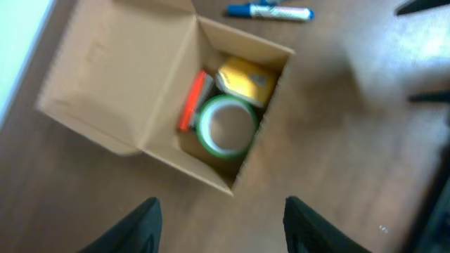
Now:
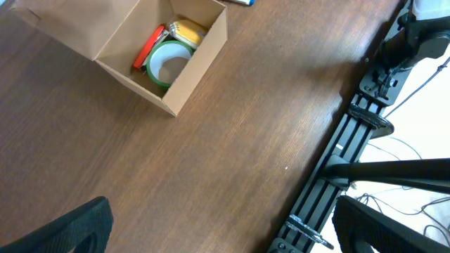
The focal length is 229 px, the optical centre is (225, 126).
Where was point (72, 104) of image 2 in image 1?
[120, 177]
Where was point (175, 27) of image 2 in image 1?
[223, 78]
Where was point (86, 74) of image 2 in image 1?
hidden
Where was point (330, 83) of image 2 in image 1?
[432, 112]
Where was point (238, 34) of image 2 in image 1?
[299, 62]
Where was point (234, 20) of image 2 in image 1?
[290, 44]
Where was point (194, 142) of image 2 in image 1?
[265, 208]
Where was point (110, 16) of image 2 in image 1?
[147, 88]
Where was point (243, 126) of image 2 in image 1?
[322, 183]
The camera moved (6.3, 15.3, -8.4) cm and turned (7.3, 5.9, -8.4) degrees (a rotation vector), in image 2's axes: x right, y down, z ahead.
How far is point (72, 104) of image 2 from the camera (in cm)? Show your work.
Same point in image 1: (120, 177)
Lens distortion: small
Corrected for the turn = (120, 177) rotated by (-7.3, -5.9, 8.4) degrees = (76, 193)
Shift in y = 193 − 104 = 89 px
Pixels from centre = 193 − 126 = 67 px
Depth = (focal length × move down − pixels from centre × move ahead) / shift = (229 × 15.3 − 67 × (-8.4)) / 89 = (3503.7 − (-562.8)) / 89 = 4066.5 / 89 = 45.7 cm
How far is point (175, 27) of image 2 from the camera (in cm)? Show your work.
Same point in image 1: (223, 78)
Lens distortion: small
Corrected for the turn = (223, 78) rotated by (-7.3, -5.9, 8.4) degrees = (204, 106)
Shift in y = 106 − 27 = 79 px
Pixels from centre = 106 − 126 = -20 px
Depth = (focal length × move down − pixels from centre × move ahead) / shift = (229 × 15.3 − (-20) × (-8.4)) / 79 = (3503.7 − 168) / 79 = 3335.7 / 79 = 42.2 cm
